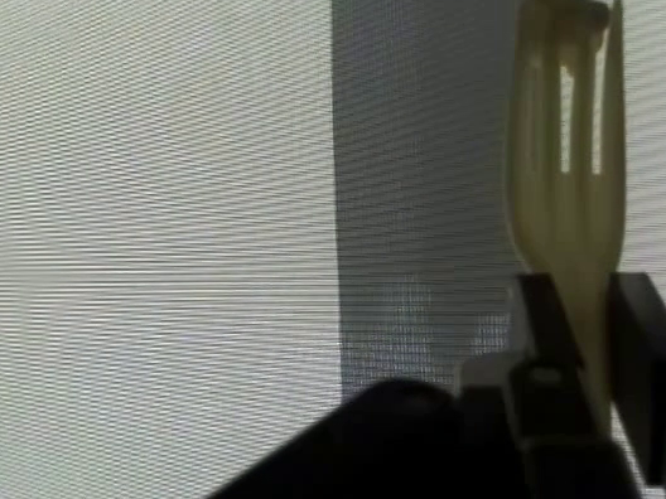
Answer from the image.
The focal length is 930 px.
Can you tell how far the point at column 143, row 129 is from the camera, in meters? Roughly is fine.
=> 0.62 meters
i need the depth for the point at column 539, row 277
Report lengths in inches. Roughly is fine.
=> 6 inches
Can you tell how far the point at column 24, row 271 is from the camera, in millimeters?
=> 659 millimeters
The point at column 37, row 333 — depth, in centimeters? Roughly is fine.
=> 66 centimeters
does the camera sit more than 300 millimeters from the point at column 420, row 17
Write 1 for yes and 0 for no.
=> 1
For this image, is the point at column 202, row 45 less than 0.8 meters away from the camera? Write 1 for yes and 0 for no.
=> 1
